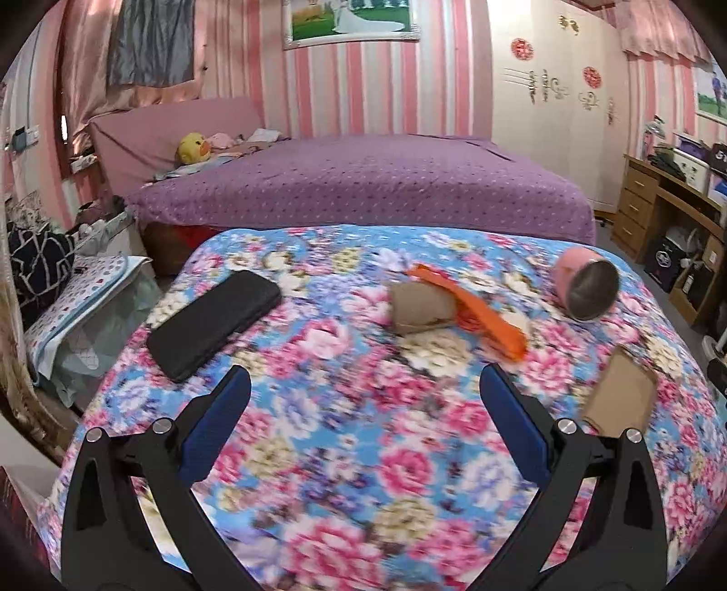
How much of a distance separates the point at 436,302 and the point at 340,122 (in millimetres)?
2803

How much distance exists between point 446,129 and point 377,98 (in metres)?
0.751

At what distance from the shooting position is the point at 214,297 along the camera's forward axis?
0.279 metres

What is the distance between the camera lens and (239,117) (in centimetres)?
208.9

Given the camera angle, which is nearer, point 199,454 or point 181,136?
point 199,454

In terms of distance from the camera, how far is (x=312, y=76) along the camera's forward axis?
85.90 inches

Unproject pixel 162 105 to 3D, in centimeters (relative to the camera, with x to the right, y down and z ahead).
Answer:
(-132.4, -121.8, 119.1)

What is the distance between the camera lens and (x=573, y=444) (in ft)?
0.173

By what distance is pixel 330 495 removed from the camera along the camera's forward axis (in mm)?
139

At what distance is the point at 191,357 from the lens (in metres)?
0.214

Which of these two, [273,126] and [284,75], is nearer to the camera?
[284,75]

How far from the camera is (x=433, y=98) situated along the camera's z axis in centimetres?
222.0

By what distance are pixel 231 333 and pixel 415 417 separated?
0.591 ft

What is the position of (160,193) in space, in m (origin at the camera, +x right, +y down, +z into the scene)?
(-0.928, -0.437, 0.985)

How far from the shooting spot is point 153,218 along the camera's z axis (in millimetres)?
989

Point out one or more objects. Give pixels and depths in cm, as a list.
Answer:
- floral-covered table (364,455): 16.5 cm
- black phone (214,325): 24.5 cm
- brown wrapper (420,309): 24.0 cm
- orange wrapper (473,314): 22.4 cm

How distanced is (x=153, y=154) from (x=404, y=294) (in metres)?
1.801

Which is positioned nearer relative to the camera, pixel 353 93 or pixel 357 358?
pixel 357 358
